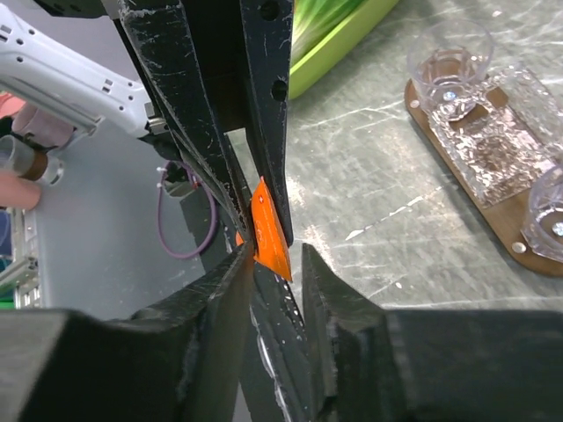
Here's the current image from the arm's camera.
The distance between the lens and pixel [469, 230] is 41.3 cm.
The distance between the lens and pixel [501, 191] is 33.8 cm.
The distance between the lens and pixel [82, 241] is 69.3 cm.
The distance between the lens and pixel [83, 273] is 66.5 cm.
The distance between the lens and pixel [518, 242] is 36.5 cm.
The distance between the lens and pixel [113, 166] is 71.8 cm.
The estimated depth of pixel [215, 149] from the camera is 15.5 cm.
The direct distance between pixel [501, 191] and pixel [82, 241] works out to 72.5 cm.
